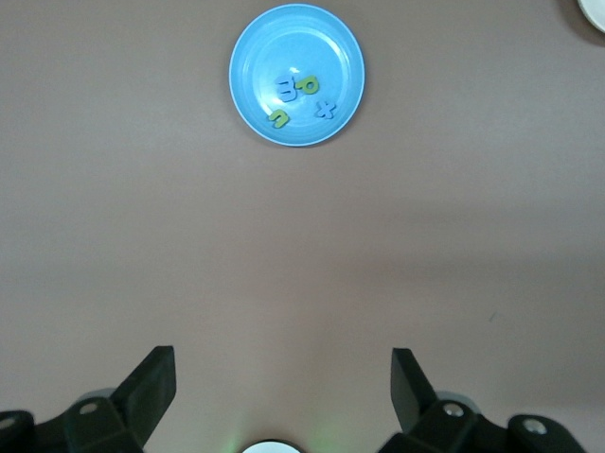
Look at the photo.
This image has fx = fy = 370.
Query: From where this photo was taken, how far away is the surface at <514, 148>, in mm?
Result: 573 millimetres
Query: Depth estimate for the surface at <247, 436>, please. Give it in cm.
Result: 67.7 centimetres
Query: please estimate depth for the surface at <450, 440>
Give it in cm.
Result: 9.0 centimetres
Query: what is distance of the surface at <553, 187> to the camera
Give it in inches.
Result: 22.9 inches
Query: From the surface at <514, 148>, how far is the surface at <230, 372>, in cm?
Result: 60.8 centimetres
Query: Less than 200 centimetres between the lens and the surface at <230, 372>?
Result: Yes
